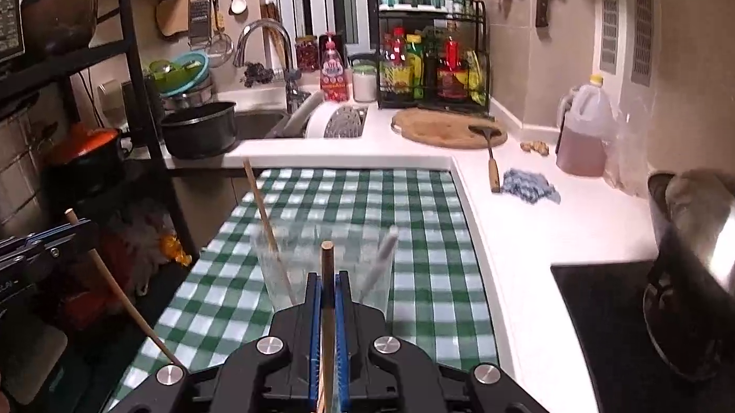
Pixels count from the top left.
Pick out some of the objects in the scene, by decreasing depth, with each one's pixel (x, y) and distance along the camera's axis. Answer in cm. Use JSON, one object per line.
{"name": "round wooden cutting board", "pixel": [448, 130], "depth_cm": 83.1}
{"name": "black cooking pot", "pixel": [207, 130], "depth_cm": 77.1}
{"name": "spatula with wooden handle", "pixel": [489, 132], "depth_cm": 75.2}
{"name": "black cooking pot", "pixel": [87, 163], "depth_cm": 64.7}
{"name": "plastic jug", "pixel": [588, 123], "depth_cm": 54.3}
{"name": "blue cloth", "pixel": [531, 187], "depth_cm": 53.7}

